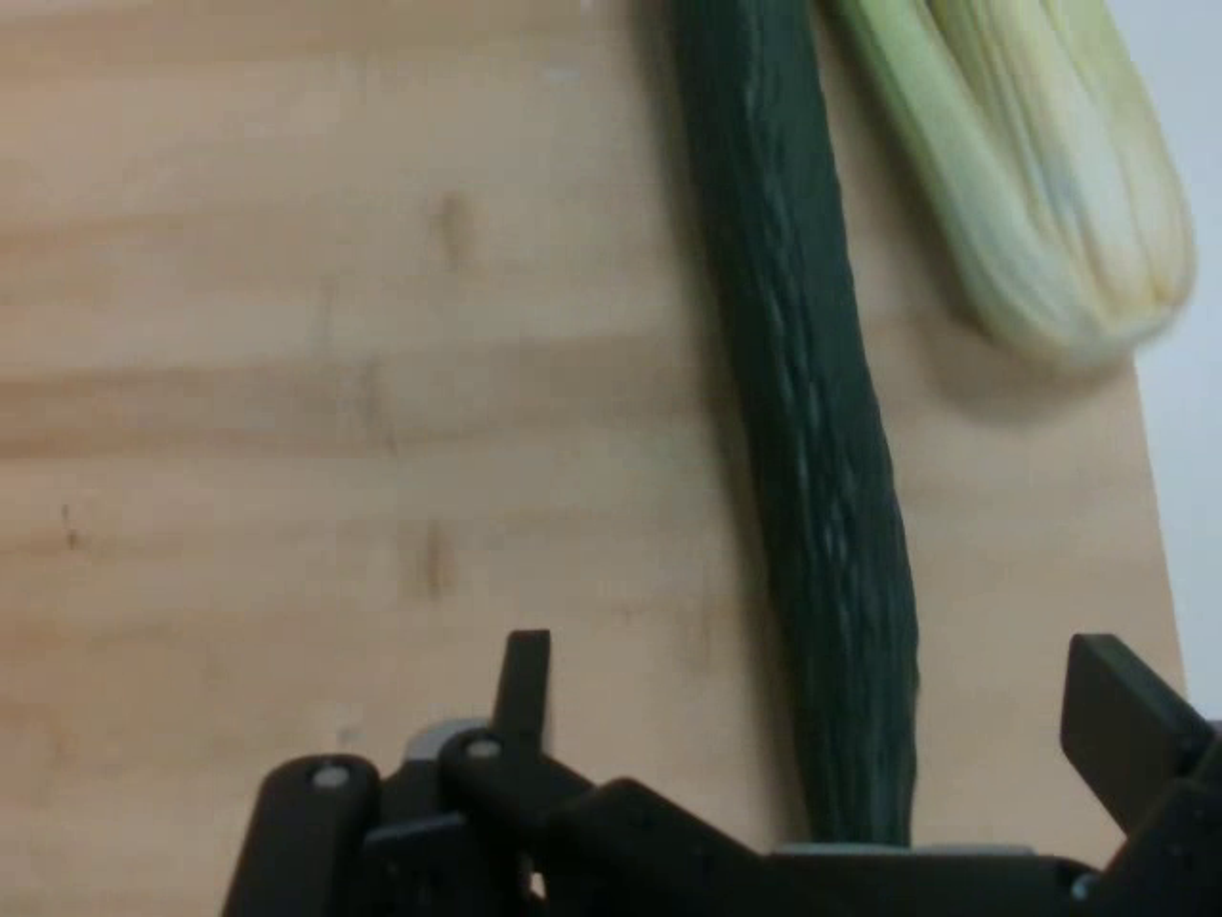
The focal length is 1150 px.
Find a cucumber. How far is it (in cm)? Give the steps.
Location: (842, 600)
Edges: (747, 429), (877, 406)
Size in pixels = √((877 − 747)² + (429 − 406)²) = 132 px
Actual size ≈ 3.3 cm
Distance from the camera = focal length × actual size ÷ size in pixels = 1150 × 3.3 ÷ 132 = 28.8 cm
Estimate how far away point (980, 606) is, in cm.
30.8
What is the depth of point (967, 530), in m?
0.312
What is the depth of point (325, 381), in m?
0.333
